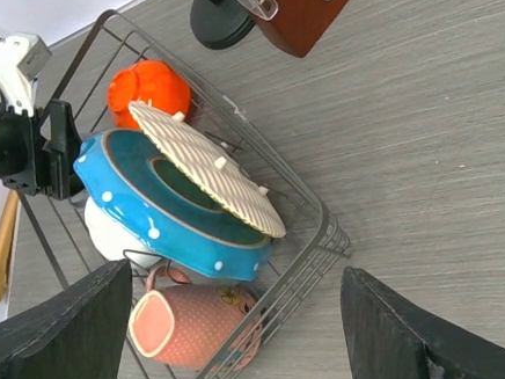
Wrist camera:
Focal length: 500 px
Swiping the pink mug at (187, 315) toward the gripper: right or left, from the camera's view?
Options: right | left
right
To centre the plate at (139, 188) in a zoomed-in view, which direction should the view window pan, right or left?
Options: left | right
left
